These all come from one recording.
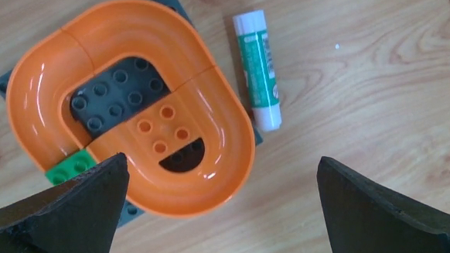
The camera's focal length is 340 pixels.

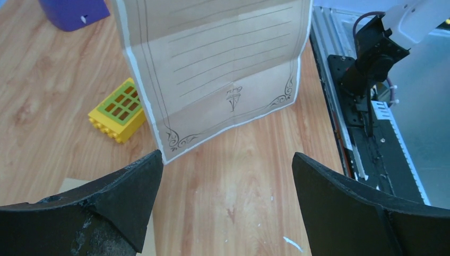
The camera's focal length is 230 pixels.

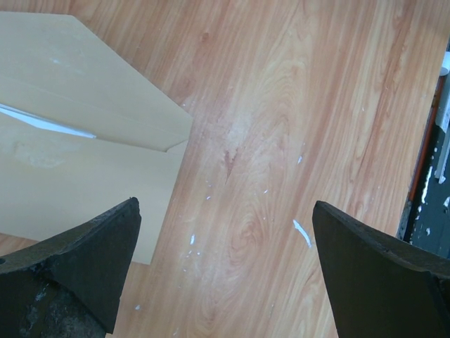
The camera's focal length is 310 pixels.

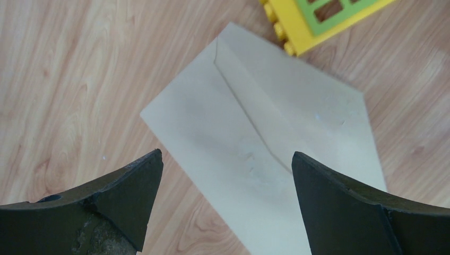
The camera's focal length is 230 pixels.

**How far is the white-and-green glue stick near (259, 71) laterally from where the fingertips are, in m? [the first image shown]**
right: 0.022 m

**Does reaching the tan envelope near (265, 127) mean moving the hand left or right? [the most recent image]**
right

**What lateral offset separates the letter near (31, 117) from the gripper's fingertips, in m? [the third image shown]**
left: 0.147 m

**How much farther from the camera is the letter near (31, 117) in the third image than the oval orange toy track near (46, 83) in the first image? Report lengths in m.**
0.033 m

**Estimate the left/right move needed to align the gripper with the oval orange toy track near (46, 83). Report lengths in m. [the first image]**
left: 0.103 m

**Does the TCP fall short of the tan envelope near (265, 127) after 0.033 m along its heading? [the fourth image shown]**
yes

